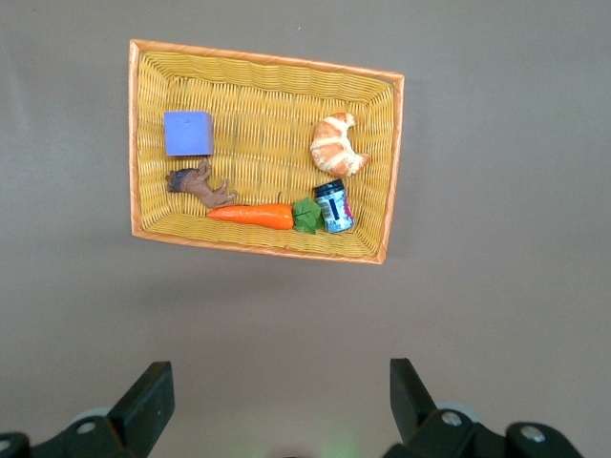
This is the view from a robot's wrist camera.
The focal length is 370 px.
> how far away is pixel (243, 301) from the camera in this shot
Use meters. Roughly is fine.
0.64
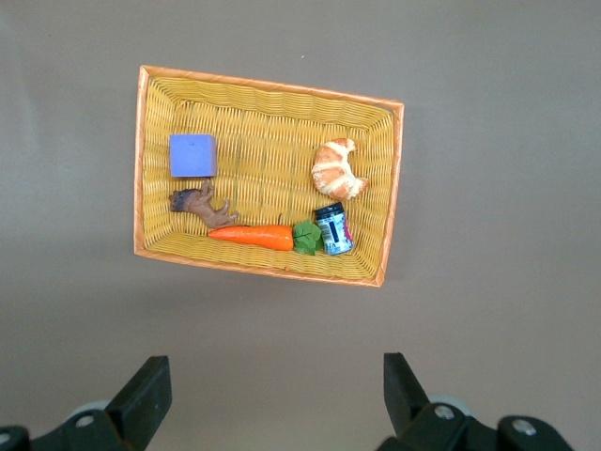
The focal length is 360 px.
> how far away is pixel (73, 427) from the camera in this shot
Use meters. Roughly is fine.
0.10
